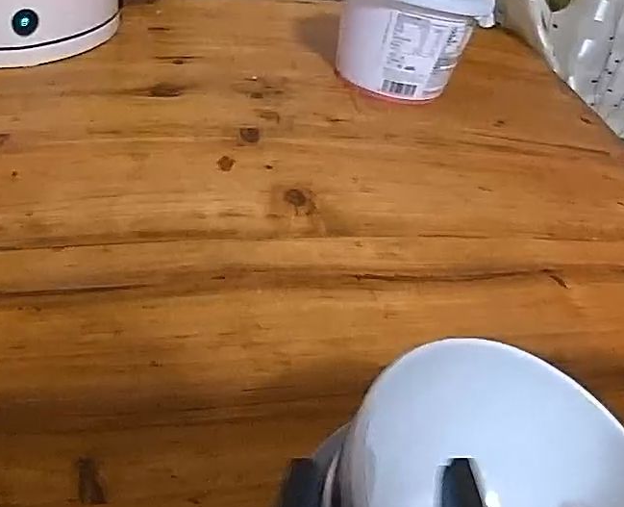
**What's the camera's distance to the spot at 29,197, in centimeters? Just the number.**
28.9

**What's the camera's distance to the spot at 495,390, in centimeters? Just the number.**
15.6

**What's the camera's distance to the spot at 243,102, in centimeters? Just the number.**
39.2

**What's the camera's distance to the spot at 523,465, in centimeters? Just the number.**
15.3

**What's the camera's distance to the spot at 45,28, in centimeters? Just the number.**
38.5

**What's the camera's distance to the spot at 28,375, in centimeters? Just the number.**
21.5

